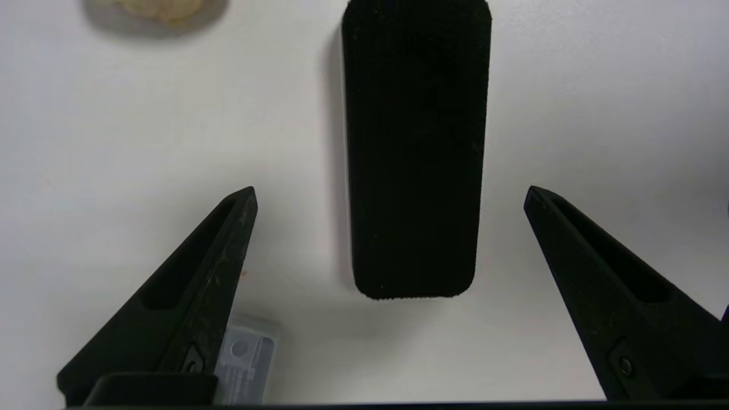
Estimate the distance between the camera and the block located at (416, 143). I need it in cm. Round it. Don't use digits.

Fifteen centimetres.

How far do you reckon the block located at (416, 143) is from the gray case located at (245, 365), in cm? Round it. Don't use digits.

Sixteen centimetres.

Would the gray case located at (245, 365) be more than 10 centimetres from the camera in this shot? Write 1 for yes and 0 for no.

1

How much extra distance from the camera does the surface at (140, 223) have compared with the surface at (478, 139), in cm? Round it. Don't use digits.

Five centimetres.

Determine whether the surface at (208, 144) is positioned at a distance of less than 13 centimetres from the camera. Write 1 for yes and 0 for no.

0

Depth estimate for the surface at (78, 306), please. I need it in cm. Round it. Don't use digits.

Twenty-two centimetres.

